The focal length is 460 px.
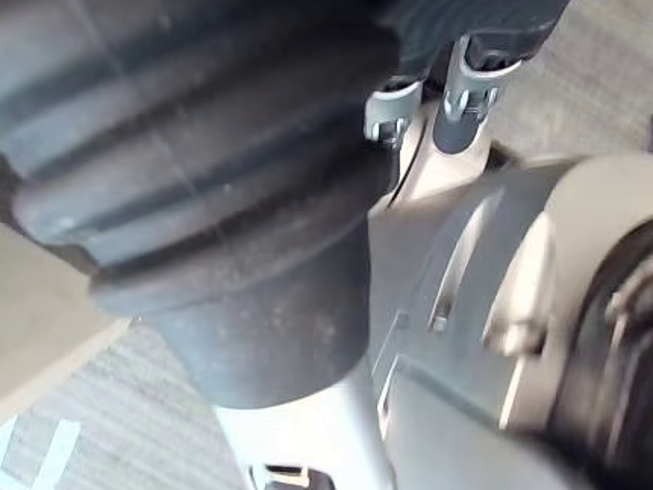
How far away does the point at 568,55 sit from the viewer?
561mm

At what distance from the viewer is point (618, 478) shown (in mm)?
153

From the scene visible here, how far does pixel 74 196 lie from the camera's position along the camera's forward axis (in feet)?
0.167

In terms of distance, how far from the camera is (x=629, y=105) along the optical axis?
571mm

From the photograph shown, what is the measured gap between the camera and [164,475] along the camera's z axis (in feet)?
2.307

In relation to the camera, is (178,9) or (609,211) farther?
(609,211)

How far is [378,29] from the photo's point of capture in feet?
0.196

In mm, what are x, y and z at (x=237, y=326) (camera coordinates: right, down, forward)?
(-12, 11, 58)

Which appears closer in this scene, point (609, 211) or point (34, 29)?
point (34, 29)

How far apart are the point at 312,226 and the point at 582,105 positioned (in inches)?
23.59

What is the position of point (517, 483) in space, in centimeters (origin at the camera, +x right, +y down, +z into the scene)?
(5.9, 7.4, 14.6)

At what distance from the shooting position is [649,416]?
0.500 feet

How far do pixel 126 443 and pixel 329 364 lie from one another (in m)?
0.776

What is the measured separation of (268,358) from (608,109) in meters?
0.616

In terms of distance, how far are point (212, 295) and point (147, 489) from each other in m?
0.834

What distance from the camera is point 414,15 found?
0.363 feet

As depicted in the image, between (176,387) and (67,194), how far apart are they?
2.238 ft

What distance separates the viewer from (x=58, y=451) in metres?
0.707

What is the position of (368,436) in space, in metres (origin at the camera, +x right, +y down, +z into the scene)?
(0.007, 0.030, 0.070)

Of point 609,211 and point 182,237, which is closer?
point 182,237
